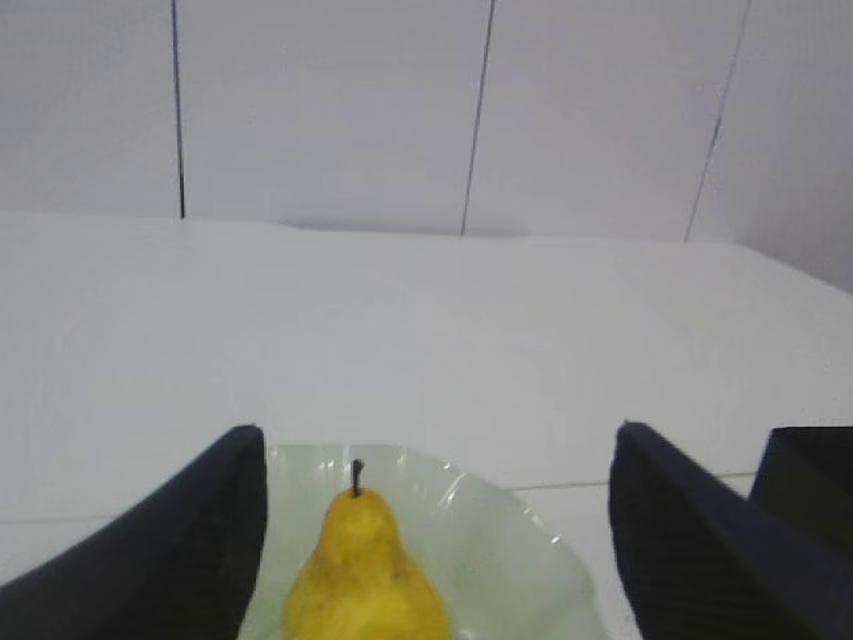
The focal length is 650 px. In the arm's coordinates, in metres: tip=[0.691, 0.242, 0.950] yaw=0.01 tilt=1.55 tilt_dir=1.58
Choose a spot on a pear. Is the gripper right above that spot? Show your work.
Pear: at (363, 582)
Spot straight below the gripper: below the picture
Error right in the picture ≈ -0.007 m
Error up in the picture ≈ 0.104 m
Picture right, in the arm's axes = (cos(yaw), sin(yaw)) = (cos(0.01), sin(0.01)) = (1.000, 0.010)
Picture up, in the arm's axes = (-sin(yaw), cos(yaw)) = (-0.010, 1.000)
Move = error right × picture right + error up × picture up = -0.007 × (1.000, 0.010) + 0.104 × (-0.010, 1.000) = (-0.008, 0.104) m
Goal = tip + move = (0.691, 0.242) + (-0.008, 0.104) = (0.683, 0.346) m
Length of the move = √((-0.008)² + 0.104²) = 0.104 m
Lined up (within 0.02 m)? 0.104 ≥ 0.02, so no
